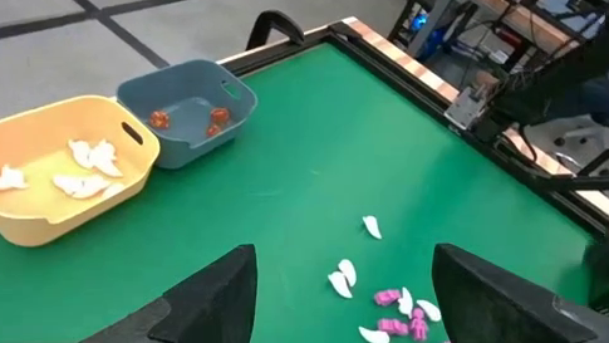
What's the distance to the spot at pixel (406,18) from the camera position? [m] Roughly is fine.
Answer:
2.59 metres
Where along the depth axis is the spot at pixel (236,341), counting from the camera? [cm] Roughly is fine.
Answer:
8 centimetres
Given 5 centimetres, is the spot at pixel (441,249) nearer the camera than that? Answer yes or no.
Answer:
No
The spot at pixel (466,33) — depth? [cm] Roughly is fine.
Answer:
295 centimetres
